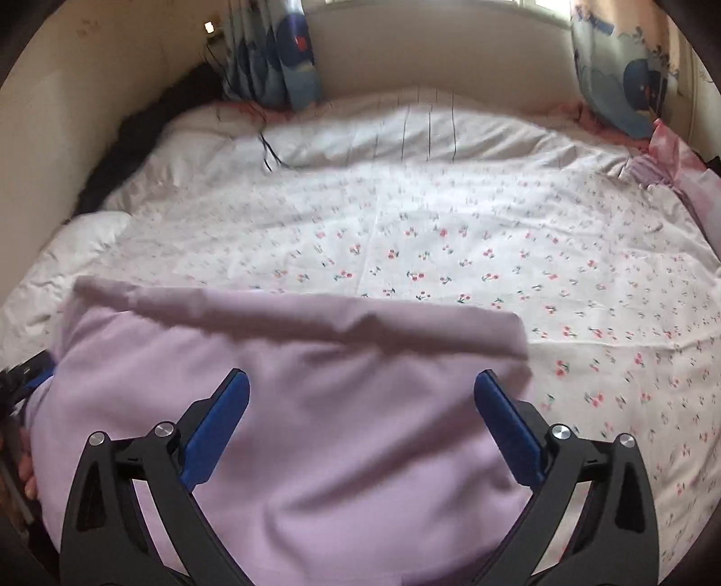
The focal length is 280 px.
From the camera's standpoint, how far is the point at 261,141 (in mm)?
603

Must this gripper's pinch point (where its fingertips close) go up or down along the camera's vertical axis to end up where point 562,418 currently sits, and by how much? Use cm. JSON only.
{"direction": "down", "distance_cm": 5.4}

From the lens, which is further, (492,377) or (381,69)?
(381,69)

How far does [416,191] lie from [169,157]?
676 mm

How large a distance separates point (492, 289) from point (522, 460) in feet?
0.671

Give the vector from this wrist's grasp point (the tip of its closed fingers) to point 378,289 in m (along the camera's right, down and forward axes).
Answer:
(0.018, -0.041, 0.128)

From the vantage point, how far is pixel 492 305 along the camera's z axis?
0.756ft

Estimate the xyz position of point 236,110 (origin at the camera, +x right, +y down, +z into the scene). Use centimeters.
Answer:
(-38.1, -57.6, 65.7)

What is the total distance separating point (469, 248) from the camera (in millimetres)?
283

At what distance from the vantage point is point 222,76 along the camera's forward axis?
2.150 ft

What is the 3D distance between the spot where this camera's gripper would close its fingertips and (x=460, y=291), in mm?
156

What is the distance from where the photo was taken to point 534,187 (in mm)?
355

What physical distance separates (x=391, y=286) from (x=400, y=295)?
0.013m

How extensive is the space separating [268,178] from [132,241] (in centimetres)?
33.5

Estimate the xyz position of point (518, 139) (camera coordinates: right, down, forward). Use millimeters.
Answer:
(352, -341, 460)

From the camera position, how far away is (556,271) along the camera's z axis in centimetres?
23.9

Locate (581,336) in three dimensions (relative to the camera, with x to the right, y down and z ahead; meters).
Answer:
(0.197, 0.037, 0.183)

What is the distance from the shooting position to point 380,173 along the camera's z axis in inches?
17.38

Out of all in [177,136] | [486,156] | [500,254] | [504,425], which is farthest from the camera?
[177,136]

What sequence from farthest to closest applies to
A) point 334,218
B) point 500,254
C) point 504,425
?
point 334,218 > point 500,254 > point 504,425

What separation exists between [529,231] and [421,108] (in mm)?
460

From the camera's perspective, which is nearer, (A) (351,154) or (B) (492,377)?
(B) (492,377)

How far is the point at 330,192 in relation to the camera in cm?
42.1

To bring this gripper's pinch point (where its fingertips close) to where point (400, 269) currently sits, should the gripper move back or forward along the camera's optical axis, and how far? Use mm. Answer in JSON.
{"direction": "forward", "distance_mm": 145}

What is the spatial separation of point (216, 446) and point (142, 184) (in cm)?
82.1

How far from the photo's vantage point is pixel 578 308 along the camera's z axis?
20.2 cm

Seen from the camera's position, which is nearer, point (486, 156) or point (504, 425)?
point (504, 425)
